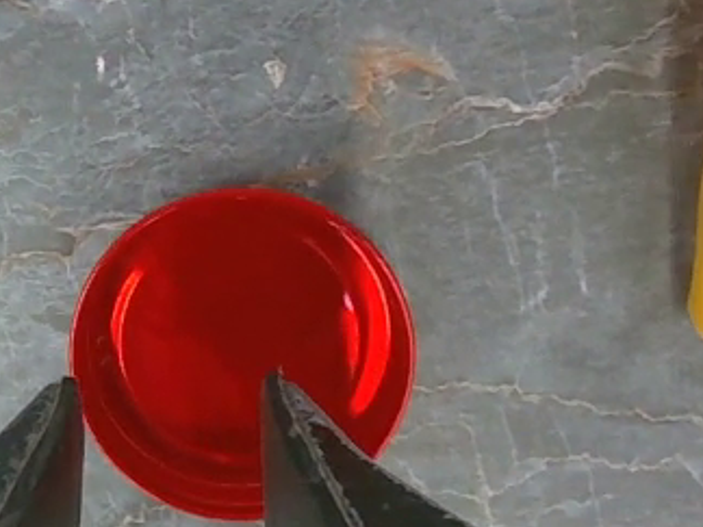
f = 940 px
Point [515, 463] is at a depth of 20.1 cm.
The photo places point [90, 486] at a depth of 18.8 cm.
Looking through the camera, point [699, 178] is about 19.6 cm away.
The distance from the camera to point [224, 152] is 18.1 cm.
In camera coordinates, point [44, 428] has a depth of 11.5 cm.
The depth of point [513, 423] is 20.0 cm.
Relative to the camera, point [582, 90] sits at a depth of 19.0 cm.
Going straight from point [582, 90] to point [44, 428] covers 12.3 cm.
